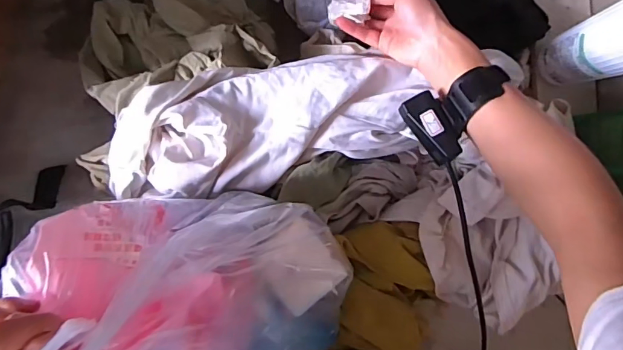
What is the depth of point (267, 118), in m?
0.447
